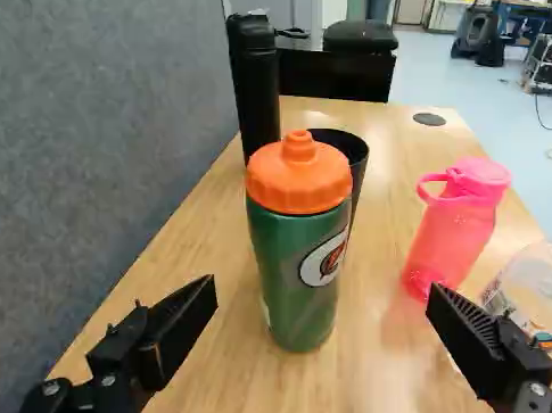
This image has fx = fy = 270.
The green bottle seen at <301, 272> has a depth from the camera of 0.191 meters.
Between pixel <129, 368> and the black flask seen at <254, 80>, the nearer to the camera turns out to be pixel <129, 368>.
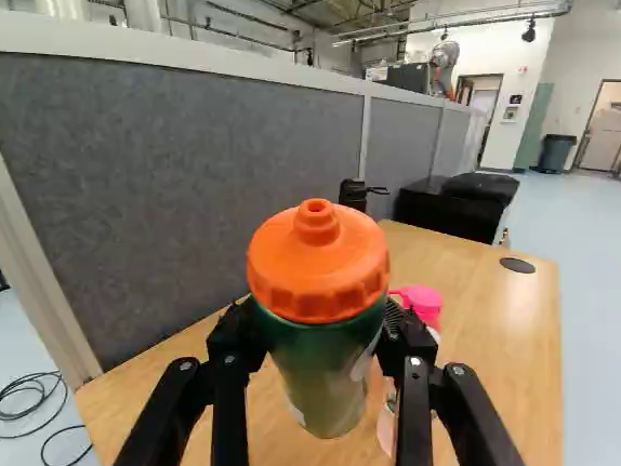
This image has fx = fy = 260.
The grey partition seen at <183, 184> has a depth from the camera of 0.482 meters.
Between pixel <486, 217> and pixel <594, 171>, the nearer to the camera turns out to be pixel <486, 217>.
